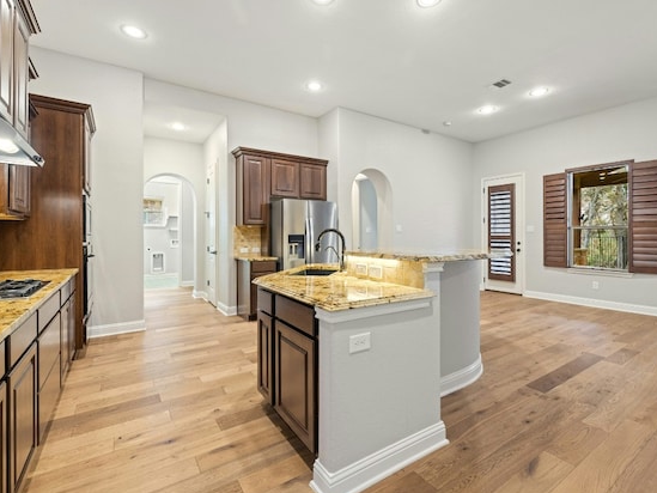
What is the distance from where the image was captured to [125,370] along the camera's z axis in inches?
119

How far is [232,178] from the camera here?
508 centimetres

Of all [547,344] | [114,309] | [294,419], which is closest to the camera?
[294,419]

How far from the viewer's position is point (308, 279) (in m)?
2.36

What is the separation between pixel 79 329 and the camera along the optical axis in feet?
10.8

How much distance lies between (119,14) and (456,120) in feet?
16.0

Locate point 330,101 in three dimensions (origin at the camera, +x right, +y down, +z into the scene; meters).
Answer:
(0.05, -2.15, 4.97)

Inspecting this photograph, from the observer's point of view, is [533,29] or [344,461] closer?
[344,461]

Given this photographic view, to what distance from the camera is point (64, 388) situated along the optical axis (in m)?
2.68

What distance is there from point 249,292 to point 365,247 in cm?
412

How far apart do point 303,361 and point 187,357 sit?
211cm

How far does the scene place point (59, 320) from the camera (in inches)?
93.8

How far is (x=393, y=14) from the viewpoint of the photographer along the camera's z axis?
9.87ft

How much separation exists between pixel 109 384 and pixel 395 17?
3.96 metres

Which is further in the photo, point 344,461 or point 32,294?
point 32,294

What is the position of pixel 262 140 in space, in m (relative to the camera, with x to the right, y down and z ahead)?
(-1.00, -1.63, 5.23)

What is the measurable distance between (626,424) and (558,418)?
0.38 meters

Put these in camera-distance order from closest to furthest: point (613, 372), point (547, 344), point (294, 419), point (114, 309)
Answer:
point (294, 419)
point (613, 372)
point (547, 344)
point (114, 309)

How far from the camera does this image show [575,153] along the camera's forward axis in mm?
5360

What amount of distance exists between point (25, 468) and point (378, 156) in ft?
17.5

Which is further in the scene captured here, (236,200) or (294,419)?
(236,200)

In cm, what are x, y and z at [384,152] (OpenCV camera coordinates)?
(99, -163, 577)

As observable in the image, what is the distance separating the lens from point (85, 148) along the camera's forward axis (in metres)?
3.27
